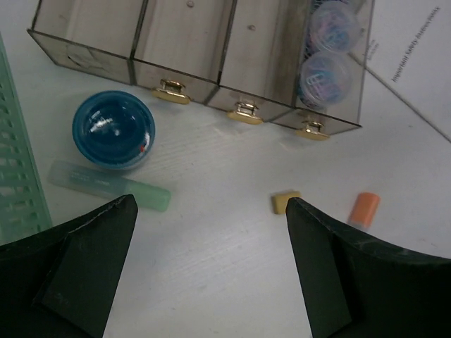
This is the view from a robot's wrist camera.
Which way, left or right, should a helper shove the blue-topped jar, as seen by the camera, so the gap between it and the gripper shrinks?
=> Right.
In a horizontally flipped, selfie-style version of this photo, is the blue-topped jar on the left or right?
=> Right.
